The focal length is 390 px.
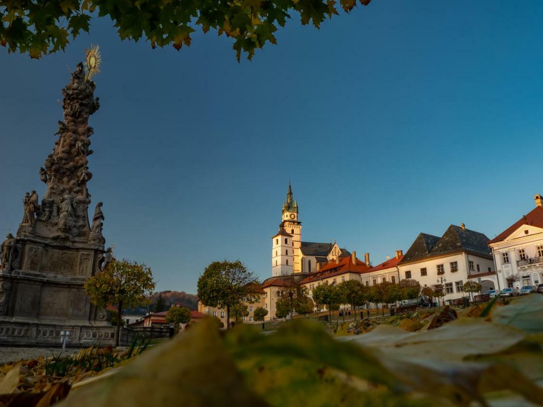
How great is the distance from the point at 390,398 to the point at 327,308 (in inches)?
3032

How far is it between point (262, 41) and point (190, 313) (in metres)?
67.7

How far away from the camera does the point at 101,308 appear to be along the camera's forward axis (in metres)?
20.4

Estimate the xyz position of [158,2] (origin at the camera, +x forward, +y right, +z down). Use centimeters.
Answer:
(502, -148, -263)

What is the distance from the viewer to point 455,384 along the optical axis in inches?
14.6

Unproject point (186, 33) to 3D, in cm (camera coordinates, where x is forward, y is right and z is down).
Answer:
(573, -128, -254)

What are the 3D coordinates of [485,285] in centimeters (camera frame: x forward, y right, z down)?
(6083, 3299, 1267)

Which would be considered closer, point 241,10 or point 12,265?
point 241,10

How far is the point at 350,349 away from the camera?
332 mm

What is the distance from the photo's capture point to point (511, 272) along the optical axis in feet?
182

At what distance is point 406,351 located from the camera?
1.69 feet

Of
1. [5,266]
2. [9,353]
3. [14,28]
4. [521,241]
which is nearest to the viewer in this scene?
[14,28]

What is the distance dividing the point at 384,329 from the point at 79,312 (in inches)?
867

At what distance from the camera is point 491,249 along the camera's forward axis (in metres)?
62.4

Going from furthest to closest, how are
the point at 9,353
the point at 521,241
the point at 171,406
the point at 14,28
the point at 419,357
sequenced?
the point at 521,241 > the point at 9,353 > the point at 14,28 > the point at 419,357 > the point at 171,406

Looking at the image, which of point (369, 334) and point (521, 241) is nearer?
point (369, 334)

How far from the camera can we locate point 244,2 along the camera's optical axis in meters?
4.92

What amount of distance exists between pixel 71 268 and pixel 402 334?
2270 cm

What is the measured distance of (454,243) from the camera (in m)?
65.9

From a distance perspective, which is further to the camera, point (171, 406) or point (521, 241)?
point (521, 241)

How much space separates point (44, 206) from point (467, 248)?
206 feet

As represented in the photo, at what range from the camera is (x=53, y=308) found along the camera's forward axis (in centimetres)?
1924

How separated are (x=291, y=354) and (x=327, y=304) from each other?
60481mm
